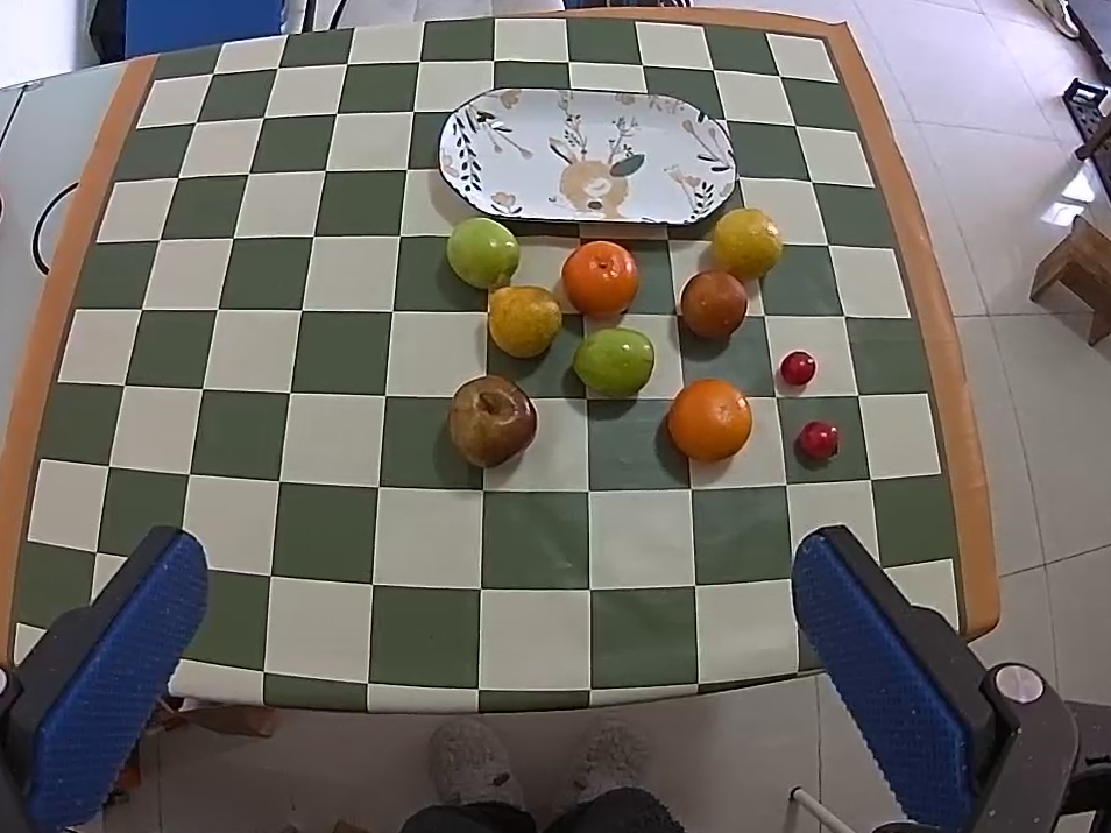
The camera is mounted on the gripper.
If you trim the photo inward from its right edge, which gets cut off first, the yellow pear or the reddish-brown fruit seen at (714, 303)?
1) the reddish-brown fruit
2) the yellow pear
1
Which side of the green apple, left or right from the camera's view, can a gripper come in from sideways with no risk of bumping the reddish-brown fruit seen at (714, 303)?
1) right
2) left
2
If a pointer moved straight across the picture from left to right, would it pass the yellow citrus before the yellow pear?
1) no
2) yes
1
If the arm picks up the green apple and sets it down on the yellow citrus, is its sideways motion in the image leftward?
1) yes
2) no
2
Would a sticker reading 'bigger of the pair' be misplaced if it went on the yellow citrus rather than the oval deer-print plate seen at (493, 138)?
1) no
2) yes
2
